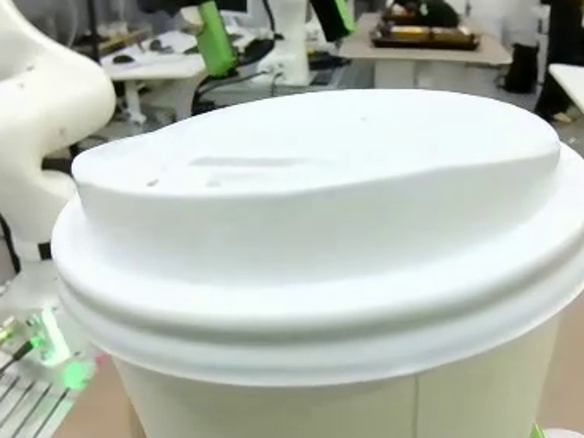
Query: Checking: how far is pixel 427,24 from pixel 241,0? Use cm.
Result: 109
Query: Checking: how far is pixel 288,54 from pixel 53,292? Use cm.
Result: 154
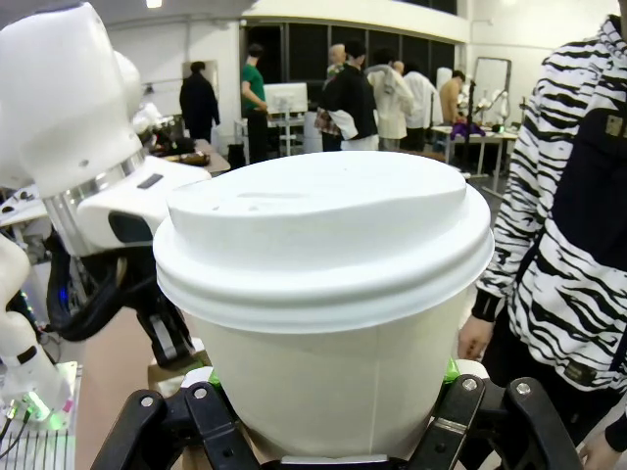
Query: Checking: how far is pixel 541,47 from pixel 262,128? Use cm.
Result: 502
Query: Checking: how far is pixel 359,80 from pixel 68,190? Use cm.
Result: 296
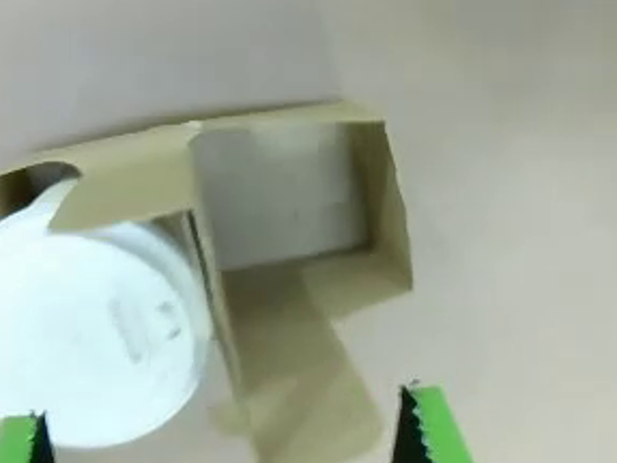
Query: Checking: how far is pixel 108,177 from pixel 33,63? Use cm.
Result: 15
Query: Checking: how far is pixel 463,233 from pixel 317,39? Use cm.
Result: 14
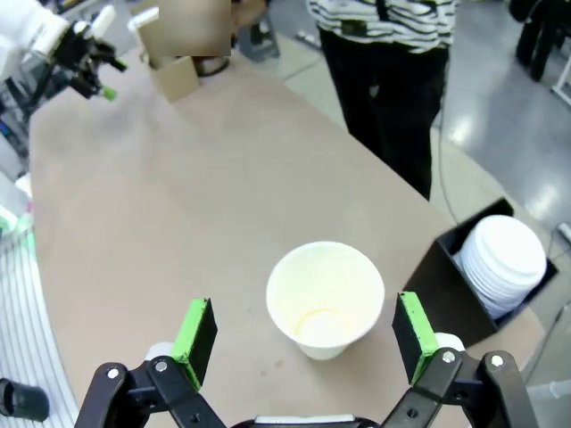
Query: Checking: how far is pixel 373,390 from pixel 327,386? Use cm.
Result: 5
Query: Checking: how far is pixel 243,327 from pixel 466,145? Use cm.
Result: 180
